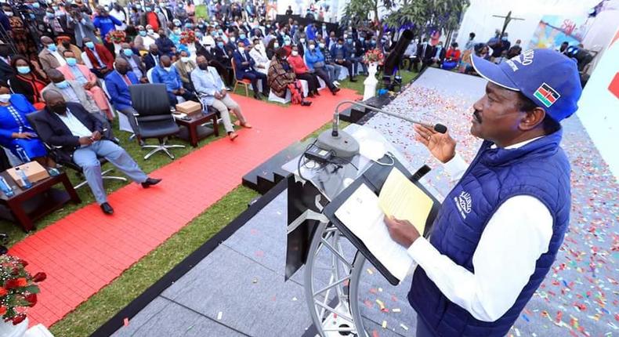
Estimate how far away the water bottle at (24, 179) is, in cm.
313.5
